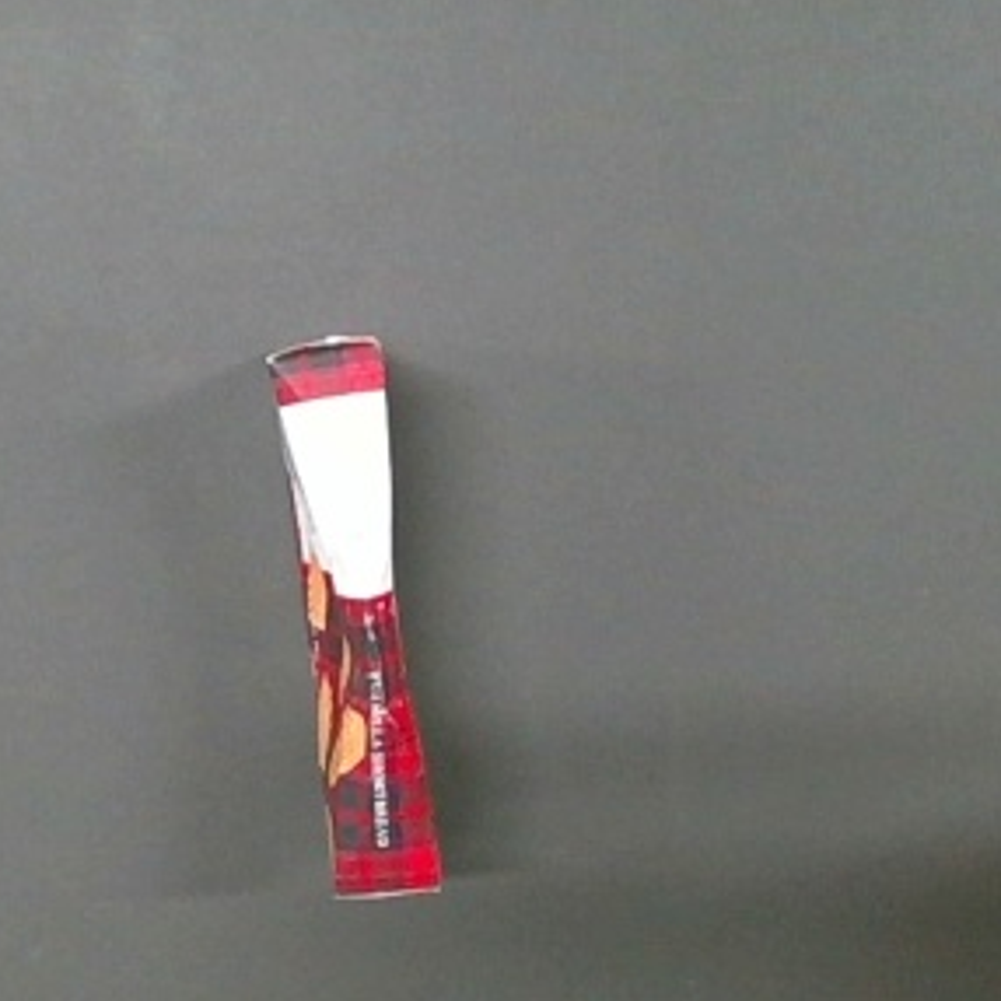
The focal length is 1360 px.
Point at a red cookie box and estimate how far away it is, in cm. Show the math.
Position in the image: (362, 624)
Opposite edges: (324, 342), (394, 894)
Span in the image = √((394 − 324)² + (894 − 342)²) = 556 px
Physical span ≈ 21.0 cm
Depth = focal length × physical span / span in the image = 1360 × 21.0 / 556 = 51.4 cm
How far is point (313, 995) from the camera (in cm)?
63.7
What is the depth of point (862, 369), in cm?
57.8
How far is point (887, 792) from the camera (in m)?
0.61
